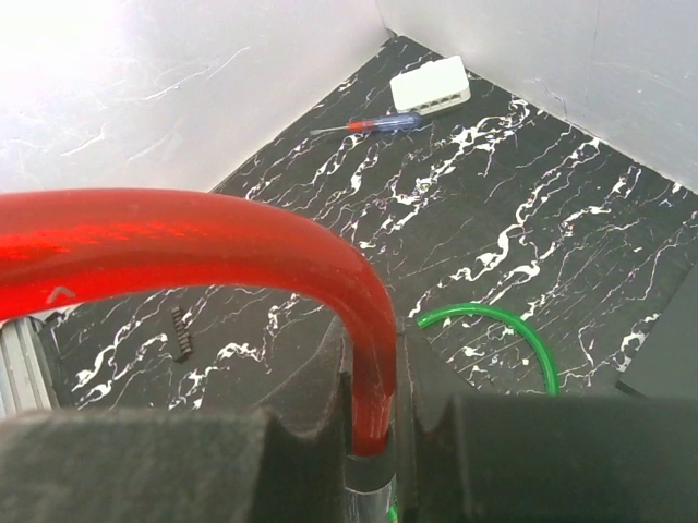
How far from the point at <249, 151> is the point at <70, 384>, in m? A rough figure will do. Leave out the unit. 0.42
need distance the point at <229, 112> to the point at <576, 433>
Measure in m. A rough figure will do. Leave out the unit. 0.78
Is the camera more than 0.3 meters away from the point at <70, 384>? yep
